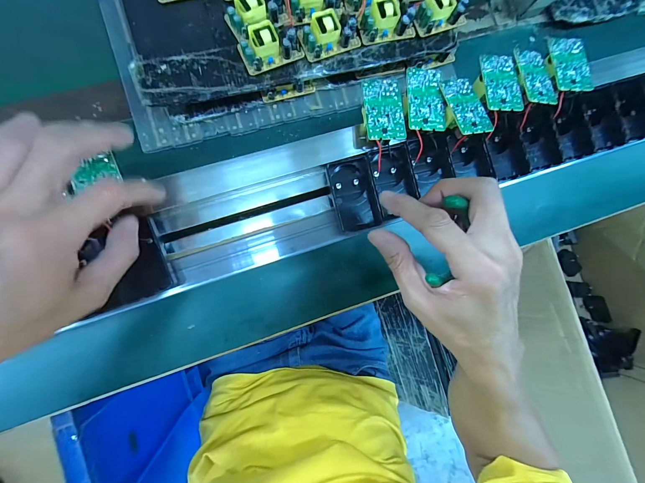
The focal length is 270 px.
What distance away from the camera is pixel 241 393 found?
40.9cm

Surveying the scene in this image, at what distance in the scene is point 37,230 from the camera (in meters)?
0.157

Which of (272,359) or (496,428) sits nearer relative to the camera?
(496,428)

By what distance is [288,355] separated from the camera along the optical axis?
1.371 feet

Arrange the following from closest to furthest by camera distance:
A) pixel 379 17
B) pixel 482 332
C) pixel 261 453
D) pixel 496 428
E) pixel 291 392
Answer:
pixel 482 332 < pixel 496 428 < pixel 379 17 < pixel 261 453 < pixel 291 392

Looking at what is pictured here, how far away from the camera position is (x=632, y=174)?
39.6 cm

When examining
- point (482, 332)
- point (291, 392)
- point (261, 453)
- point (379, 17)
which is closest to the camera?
point (482, 332)

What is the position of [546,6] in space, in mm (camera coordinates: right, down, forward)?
(312, -328, 380)

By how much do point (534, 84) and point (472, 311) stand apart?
252 mm

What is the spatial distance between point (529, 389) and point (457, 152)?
48.2 centimetres

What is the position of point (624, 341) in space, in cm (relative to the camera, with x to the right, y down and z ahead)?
(76.4, 25.2, 68.8)

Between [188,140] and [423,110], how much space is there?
0.259 meters

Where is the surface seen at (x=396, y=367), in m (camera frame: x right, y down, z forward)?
(0.251, 0.427, 0.921)

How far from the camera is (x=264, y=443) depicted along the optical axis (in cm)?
33.7

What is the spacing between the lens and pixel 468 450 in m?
0.328

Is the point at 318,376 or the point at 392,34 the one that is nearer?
the point at 392,34

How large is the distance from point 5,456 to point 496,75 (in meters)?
0.686

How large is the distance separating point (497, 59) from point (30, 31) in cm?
54.1

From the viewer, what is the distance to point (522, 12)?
371mm

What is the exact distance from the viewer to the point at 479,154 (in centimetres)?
29.1

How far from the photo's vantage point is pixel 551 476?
262mm

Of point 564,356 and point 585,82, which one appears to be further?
point 564,356

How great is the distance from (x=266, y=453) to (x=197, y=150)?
37.4 centimetres
